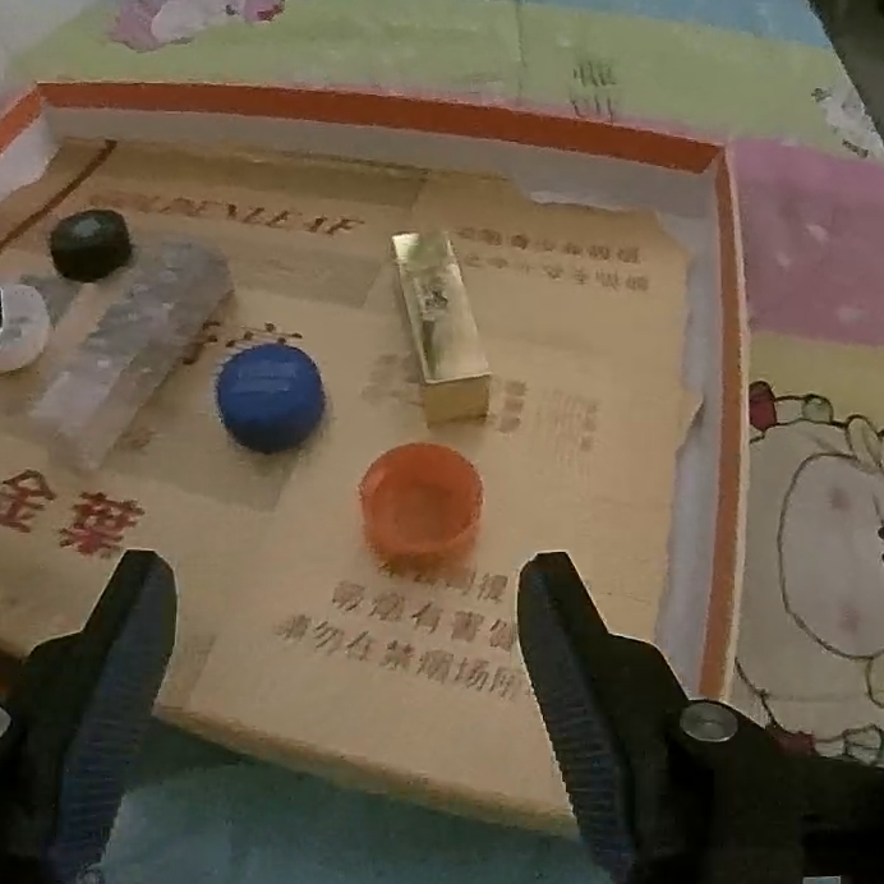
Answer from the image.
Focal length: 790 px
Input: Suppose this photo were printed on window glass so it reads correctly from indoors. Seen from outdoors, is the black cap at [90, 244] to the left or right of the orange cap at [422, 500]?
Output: Right.
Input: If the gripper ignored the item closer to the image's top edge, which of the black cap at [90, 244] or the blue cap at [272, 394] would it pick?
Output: The blue cap.
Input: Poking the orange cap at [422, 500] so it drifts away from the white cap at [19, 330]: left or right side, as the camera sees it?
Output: Left.
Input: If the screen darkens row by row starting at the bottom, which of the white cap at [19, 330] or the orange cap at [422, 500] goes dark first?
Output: The orange cap.
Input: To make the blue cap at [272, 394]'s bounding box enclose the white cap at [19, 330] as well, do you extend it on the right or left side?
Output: Left.
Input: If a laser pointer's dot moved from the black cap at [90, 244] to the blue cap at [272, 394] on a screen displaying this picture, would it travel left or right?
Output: Right.
